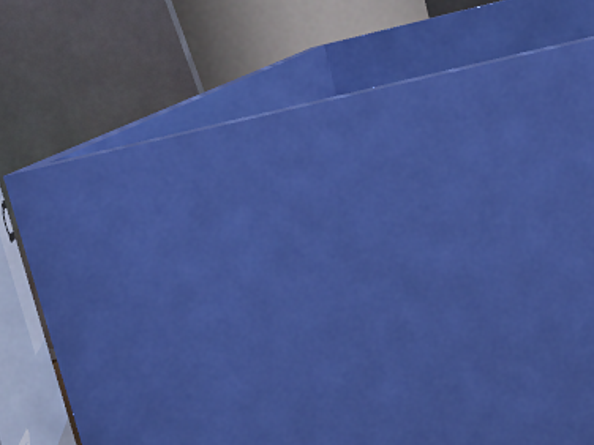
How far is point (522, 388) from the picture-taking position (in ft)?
0.92

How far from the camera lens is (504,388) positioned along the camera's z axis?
0.28 metres

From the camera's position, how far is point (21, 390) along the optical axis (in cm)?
24.8

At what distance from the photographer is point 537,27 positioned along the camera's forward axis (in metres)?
0.55

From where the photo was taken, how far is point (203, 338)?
29.6 cm

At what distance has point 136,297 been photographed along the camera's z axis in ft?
0.98
